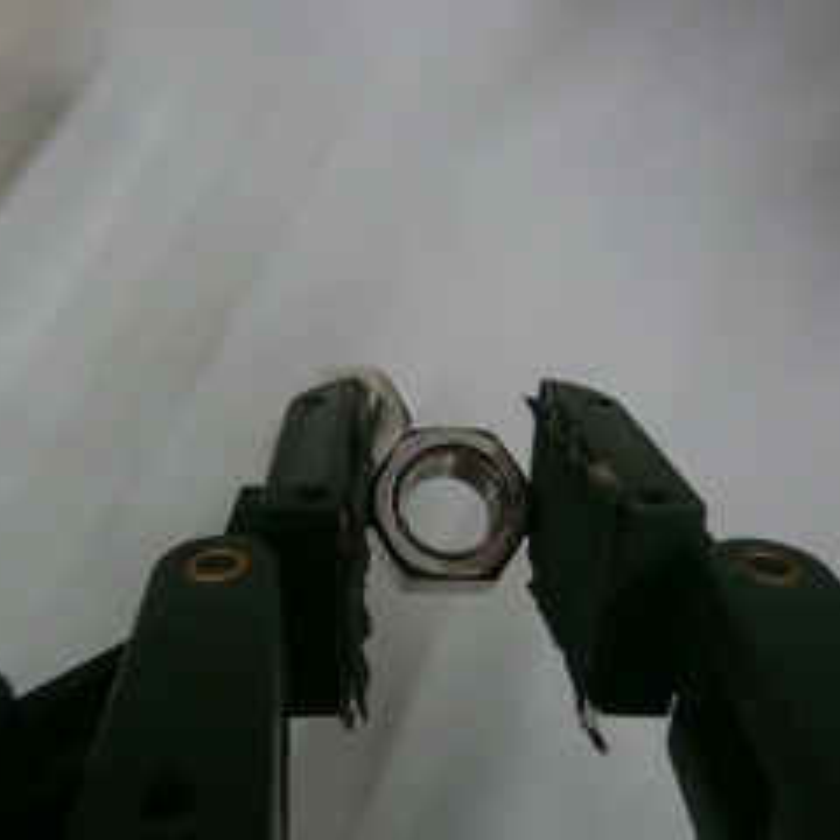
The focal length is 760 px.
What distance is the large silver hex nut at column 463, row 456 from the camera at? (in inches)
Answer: 3.5 inches.
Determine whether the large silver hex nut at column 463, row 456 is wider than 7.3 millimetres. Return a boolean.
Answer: True
